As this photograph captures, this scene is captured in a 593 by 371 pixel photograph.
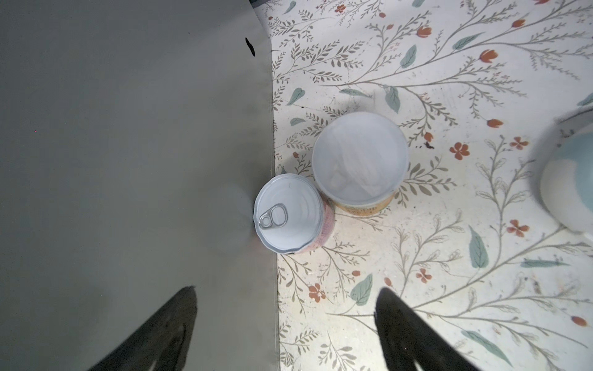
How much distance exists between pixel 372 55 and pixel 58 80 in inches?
12.17

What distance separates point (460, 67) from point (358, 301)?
267mm

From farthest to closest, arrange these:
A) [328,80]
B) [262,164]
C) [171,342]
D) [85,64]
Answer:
1. [328,80]
2. [262,164]
3. [85,64]
4. [171,342]

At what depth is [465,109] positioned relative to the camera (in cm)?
22.1

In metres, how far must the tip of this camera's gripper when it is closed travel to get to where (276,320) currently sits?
0.177

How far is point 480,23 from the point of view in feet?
0.774

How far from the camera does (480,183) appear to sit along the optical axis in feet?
0.663

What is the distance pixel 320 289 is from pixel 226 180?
155 mm

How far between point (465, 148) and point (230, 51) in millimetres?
265

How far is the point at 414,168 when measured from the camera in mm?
227

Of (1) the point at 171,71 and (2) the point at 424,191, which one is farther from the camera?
(2) the point at 424,191

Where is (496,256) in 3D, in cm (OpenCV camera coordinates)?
(18.9, 6.3, 18.6)

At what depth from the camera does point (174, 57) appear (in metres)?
0.152

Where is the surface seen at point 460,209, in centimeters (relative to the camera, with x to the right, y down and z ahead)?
(17.1, 2.6, 20.4)

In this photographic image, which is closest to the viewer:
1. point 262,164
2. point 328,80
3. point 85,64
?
point 85,64

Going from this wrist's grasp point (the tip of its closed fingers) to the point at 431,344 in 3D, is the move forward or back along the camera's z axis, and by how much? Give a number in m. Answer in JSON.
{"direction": "back", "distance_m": 0.030}

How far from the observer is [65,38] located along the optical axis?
0.308 ft

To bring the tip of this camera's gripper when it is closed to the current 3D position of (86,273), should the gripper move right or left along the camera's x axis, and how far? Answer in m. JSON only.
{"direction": "left", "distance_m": 0.086}

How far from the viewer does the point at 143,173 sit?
0.120 metres

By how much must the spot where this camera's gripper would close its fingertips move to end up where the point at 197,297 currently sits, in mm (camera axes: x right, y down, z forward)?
(-60, 25, 51)

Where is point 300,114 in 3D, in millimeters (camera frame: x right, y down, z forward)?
(20, -89, 300)

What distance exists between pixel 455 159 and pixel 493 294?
118 millimetres

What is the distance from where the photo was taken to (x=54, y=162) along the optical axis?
8.6cm

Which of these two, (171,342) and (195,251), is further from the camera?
(195,251)

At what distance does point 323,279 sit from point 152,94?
0.226 m

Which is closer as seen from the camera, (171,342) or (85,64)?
(171,342)

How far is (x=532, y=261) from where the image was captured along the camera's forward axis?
176mm
